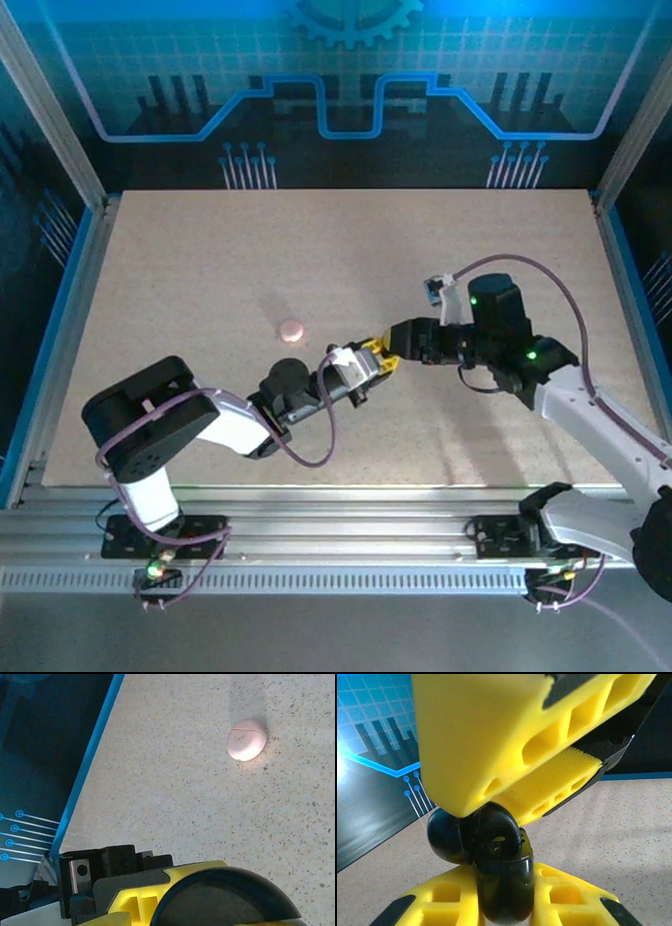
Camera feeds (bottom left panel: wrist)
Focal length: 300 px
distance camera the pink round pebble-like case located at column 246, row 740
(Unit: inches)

Approx. 13.2 inches

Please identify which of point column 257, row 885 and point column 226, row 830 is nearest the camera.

Point column 257, row 885

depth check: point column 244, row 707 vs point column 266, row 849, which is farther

Point column 244, row 707

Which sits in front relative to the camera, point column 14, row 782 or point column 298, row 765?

Point column 298, row 765

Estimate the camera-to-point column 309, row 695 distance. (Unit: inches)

Approx. 12.3 inches

